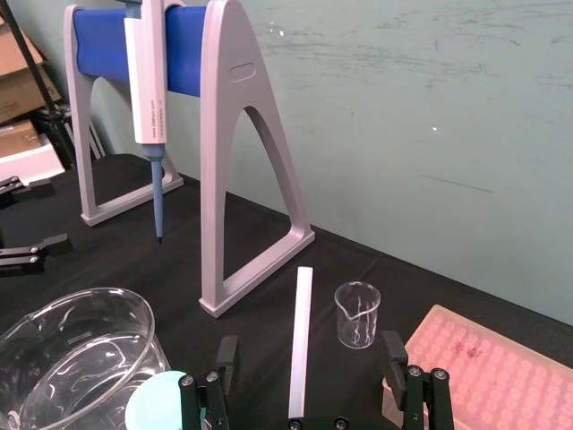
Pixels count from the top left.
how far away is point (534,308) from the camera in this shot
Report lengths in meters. About 0.620m from the camera.
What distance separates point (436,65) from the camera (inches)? I'd say 20.8in.
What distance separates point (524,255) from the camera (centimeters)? The camera is 58.2cm from point (524,255).
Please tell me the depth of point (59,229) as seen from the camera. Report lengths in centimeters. The depth is 51.6cm.
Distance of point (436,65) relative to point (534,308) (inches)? The distance is about 17.9in.
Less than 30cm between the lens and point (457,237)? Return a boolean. false
